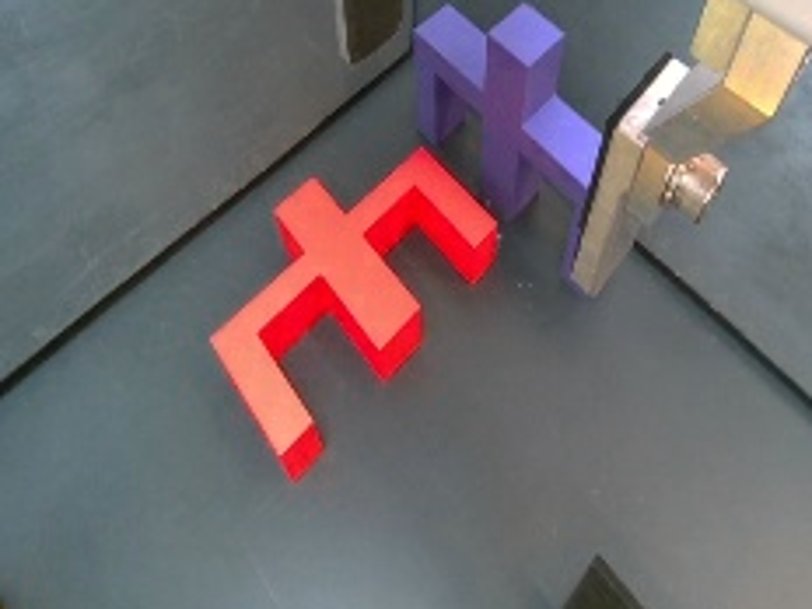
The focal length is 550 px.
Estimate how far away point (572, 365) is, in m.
0.321
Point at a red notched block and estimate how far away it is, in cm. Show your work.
Location: (341, 271)
Opposite edges: (287, 250), (404, 355)
Size in pixels = √((404 − 287)² + (355 − 250)²) = 157 px
Actual size ≈ 9.5 cm
Distance = focal length × actual size ÷ size in pixels = 550 × 9.5 ÷ 157 = 33.3 cm
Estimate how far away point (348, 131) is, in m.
0.408
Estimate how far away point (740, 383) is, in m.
0.317
